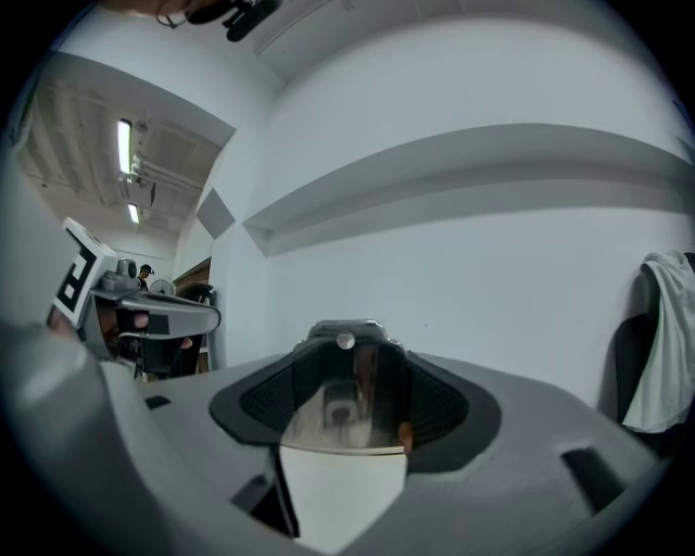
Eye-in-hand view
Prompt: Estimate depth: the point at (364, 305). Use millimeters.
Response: Maybe 518 millimeters.

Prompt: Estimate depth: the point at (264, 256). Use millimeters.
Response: Maybe 834 millimeters.

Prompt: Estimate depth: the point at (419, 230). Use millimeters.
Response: Maybe 459 millimeters.

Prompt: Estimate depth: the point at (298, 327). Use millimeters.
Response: Maybe 654 millimeters.

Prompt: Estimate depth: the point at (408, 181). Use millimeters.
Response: Maybe 486 millimeters.

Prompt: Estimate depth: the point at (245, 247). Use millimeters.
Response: Maybe 749 millimeters.

